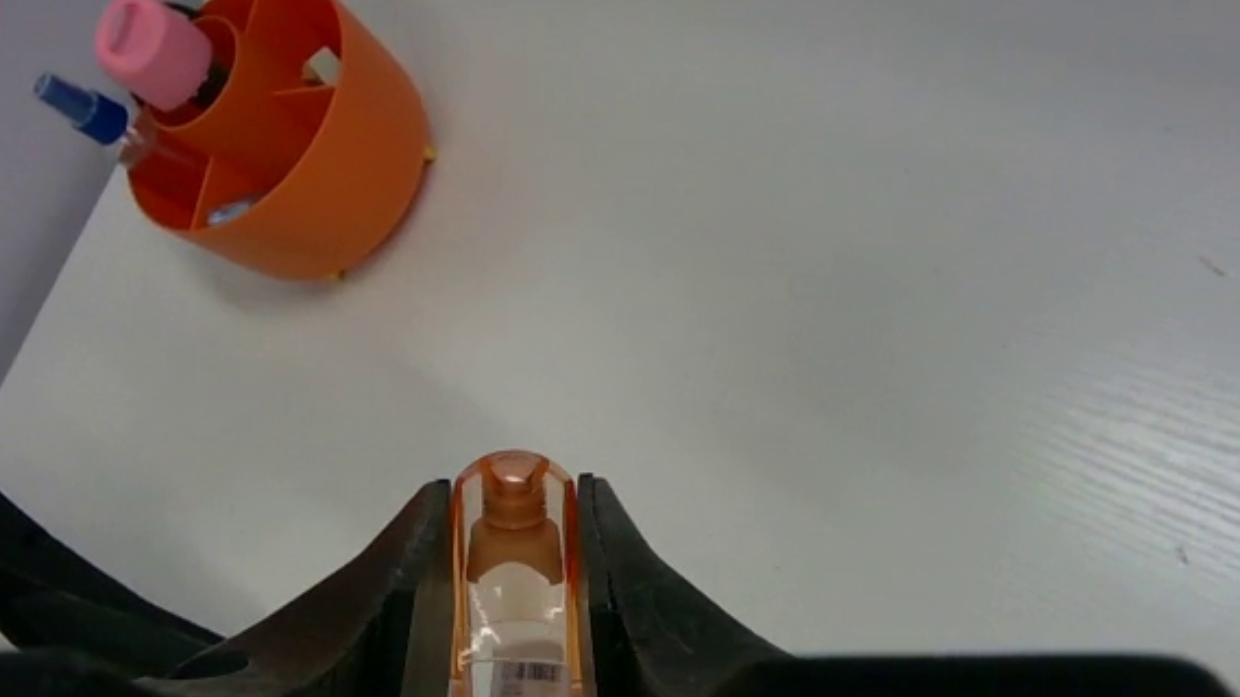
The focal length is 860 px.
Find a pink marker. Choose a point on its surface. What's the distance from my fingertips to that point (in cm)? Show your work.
Where the fingertips would meet: at (518, 501), depth ~ 14.9 cm
Pink marker: at (149, 46), depth ~ 37.6 cm
Forward = object depth - fingertip depth = 37.6 - 14.9 = 22.7 cm
Right of the fingertips ~ -17.1 cm
Down from the fingertips ~ -17.0 cm
Distance = sqrt(forward**2 + right**2 + down**2) = sqrt(22.7**2 + (-17.1)**2 + (-17.0)**2) = 33.1 cm
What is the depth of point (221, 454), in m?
0.502
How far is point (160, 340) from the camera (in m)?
0.551
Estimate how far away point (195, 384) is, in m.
0.527
